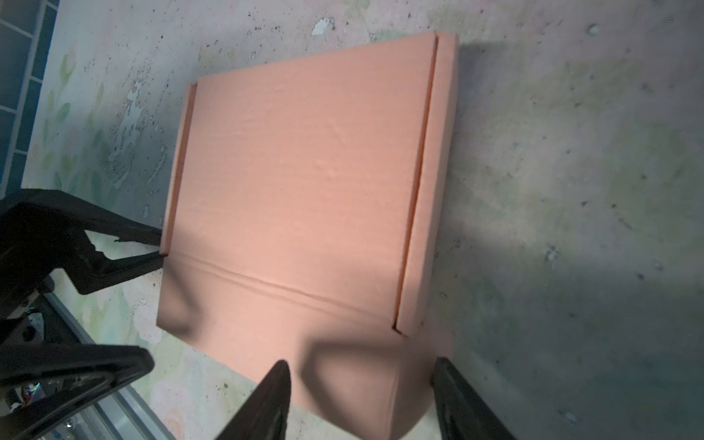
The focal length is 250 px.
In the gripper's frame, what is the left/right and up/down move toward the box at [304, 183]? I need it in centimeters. Move the gripper 2.1 centimetres to the left and 5.6 centimetres up.
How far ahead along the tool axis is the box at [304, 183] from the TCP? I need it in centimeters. I'd say 4.3 centimetres.
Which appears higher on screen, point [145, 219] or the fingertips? Point [145, 219] is higher in the photo.
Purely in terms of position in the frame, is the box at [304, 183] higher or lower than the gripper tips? In the frame, the box at [304, 183] appears higher than the gripper tips.
